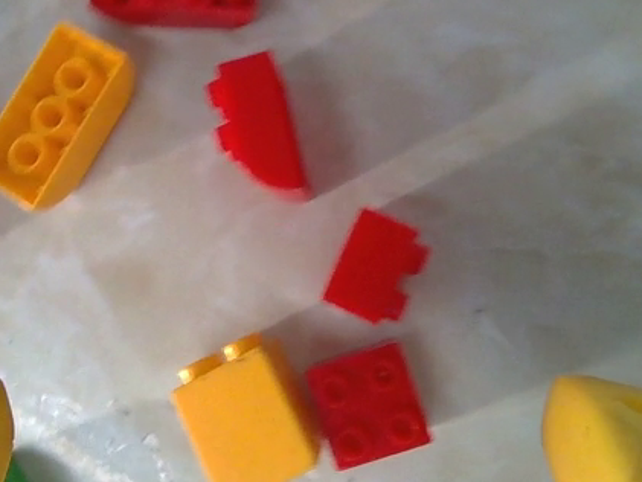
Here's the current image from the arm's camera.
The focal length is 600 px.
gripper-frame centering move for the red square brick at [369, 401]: 29 mm to the right; 70 mm down.
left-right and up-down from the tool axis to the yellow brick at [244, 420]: 9 mm to the left; 70 mm down.
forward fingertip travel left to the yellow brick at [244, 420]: 61 mm.
